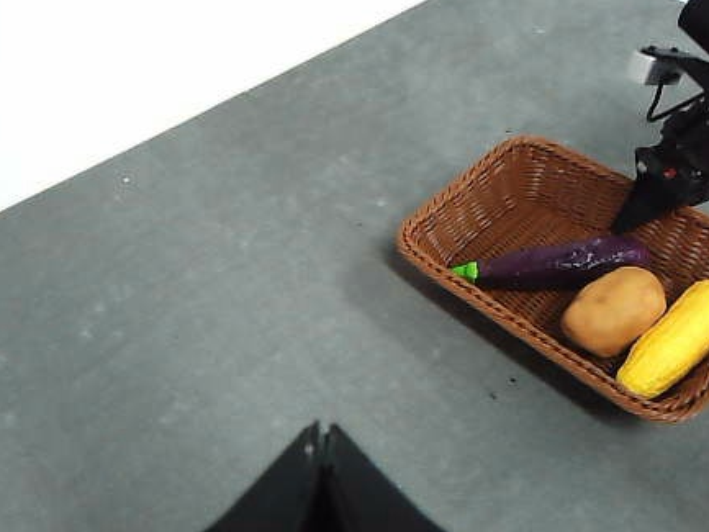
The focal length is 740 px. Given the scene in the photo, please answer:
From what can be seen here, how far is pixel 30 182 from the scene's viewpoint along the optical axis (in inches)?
33.28

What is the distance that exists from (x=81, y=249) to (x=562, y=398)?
0.511m

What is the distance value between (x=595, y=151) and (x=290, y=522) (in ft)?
2.713

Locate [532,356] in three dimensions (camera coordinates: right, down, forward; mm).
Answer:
(157, 80, 659)

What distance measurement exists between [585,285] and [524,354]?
0.083m

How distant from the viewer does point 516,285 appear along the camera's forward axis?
2.230 ft

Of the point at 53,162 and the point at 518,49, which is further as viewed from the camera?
the point at 518,49

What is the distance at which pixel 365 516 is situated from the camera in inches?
3.67

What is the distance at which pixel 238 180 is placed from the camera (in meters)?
0.854

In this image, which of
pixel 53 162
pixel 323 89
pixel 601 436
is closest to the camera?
pixel 601 436

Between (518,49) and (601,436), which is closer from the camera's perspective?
(601,436)

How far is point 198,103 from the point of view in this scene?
3.103 ft

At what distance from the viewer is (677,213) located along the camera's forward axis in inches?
26.02

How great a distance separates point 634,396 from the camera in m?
0.559

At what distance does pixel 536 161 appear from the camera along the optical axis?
0.767 meters

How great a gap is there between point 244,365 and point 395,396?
0.463ft

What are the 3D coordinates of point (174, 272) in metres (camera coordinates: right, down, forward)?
(-0.186, 0.007, 0.759)

